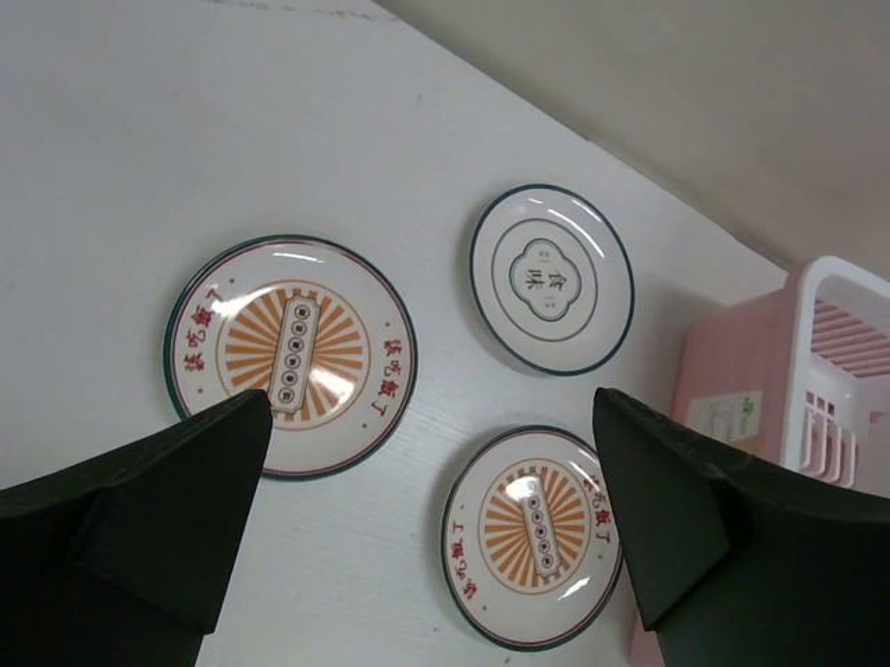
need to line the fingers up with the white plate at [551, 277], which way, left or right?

right

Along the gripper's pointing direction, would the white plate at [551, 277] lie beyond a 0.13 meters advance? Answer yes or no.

yes

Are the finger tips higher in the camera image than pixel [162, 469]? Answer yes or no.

yes

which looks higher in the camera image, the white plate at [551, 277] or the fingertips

the white plate at [551, 277]

